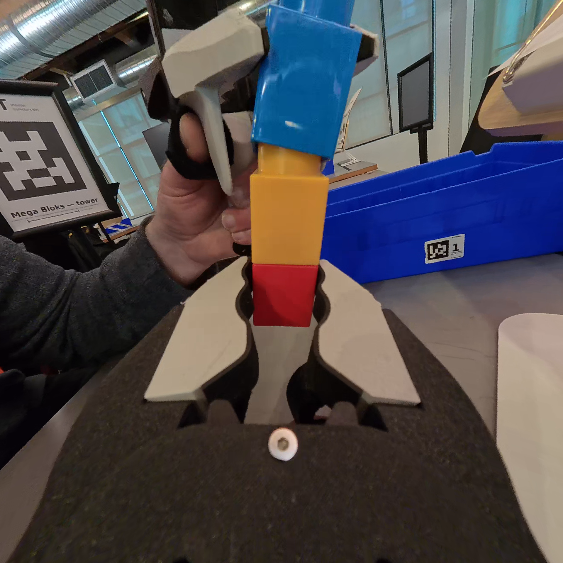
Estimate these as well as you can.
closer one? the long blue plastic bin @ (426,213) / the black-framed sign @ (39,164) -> The long blue plastic bin.
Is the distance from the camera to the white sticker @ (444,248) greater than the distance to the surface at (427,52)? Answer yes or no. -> No.
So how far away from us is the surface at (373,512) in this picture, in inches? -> 1.6 in.
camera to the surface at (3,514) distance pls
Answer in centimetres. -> 18.3 cm.
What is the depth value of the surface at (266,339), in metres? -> 0.279 m.
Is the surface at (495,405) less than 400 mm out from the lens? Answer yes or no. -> Yes.
